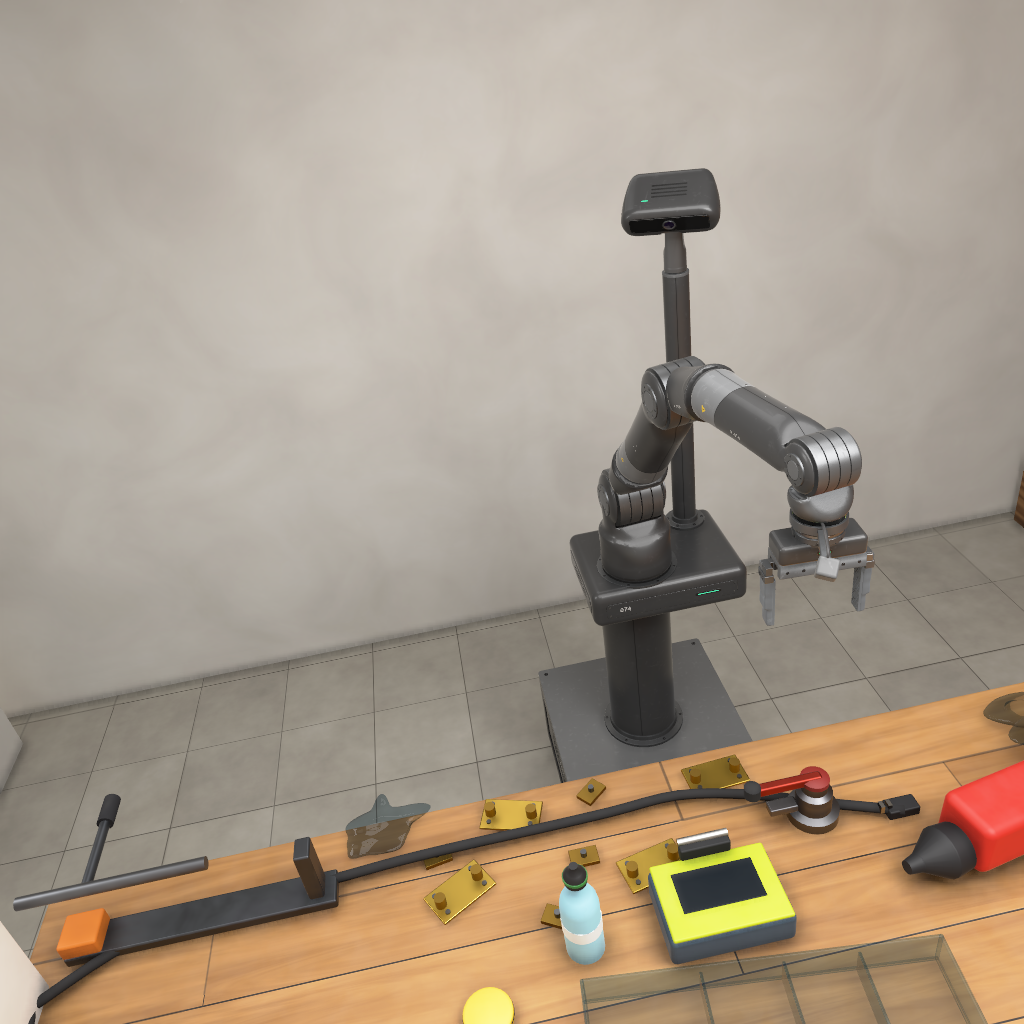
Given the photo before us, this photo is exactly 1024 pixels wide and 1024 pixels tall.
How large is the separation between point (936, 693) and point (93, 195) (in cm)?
269.1

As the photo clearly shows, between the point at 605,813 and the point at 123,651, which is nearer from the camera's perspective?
the point at 605,813

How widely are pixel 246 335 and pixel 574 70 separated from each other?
113.9 centimetres

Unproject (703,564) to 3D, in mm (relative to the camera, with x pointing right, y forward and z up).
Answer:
(409, 1849, -112)

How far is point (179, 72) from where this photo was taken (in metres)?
2.107

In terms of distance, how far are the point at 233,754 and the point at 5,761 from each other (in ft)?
2.452

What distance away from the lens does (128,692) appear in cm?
302.6

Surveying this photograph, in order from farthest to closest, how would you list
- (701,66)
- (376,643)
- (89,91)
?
(376,643), (701,66), (89,91)

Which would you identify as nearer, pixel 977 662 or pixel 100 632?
pixel 977 662

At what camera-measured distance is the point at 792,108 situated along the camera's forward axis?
2.369 metres

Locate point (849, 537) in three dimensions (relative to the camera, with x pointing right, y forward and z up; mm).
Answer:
(418, 1070, -32)

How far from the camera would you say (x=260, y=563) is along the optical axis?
9.326 ft

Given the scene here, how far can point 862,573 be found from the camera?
1.115 m

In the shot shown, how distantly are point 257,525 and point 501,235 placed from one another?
118.6 centimetres

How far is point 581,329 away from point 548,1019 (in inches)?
74.78

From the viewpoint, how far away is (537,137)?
2.307 meters

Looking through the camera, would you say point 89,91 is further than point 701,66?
No

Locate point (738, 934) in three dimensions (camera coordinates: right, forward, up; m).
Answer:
(0.309, 1.180, -0.577)

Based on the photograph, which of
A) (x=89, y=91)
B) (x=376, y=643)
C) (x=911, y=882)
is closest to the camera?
(x=911, y=882)

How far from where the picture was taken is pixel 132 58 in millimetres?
2078

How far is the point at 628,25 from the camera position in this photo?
2.204 metres

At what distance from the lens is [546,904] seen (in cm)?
129.7

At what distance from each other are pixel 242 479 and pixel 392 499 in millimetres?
467
